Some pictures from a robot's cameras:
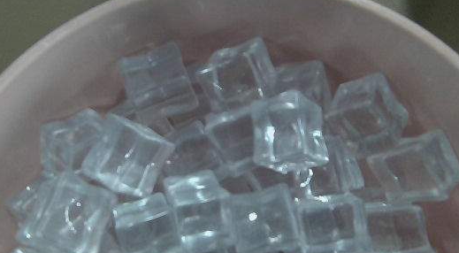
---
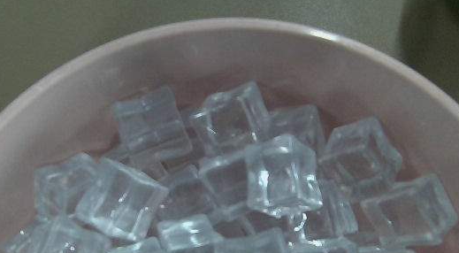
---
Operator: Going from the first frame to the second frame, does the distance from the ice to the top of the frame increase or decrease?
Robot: increase
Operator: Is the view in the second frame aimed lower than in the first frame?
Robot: no
